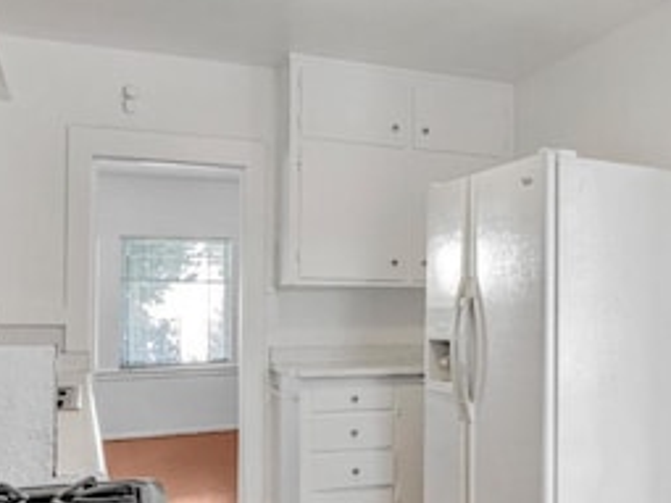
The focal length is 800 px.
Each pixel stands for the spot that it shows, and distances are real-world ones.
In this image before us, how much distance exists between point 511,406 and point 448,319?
55 centimetres

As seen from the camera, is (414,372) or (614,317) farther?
(414,372)

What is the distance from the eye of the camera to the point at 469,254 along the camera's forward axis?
3.09 m

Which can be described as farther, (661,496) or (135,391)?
(135,391)

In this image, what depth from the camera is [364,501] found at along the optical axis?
3842 mm

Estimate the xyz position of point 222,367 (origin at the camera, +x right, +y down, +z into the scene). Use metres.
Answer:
(-1.07, 1.16, 7.99)

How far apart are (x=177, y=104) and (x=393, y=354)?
67.6 inches

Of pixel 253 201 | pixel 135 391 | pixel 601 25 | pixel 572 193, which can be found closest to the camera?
pixel 572 193

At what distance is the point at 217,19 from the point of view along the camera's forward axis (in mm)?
3715

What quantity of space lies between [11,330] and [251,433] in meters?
1.91

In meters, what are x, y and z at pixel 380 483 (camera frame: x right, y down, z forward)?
(0.23, 1.15, 3.88)

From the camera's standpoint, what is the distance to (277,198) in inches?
169

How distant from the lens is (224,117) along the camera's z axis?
4.33 m

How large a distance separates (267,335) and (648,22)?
238cm

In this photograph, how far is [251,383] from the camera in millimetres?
4233

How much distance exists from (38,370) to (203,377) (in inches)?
256

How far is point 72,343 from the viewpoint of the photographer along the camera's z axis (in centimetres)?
389

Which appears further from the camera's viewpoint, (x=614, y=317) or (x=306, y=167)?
(x=306, y=167)

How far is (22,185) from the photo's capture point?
13.3ft

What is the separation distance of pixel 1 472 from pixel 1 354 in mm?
209

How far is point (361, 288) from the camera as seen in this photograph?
4.36 meters

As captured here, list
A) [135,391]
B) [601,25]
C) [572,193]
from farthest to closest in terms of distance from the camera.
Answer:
1. [135,391]
2. [601,25]
3. [572,193]

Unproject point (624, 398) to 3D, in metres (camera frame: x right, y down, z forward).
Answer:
(1.02, 0.52, 2.67)
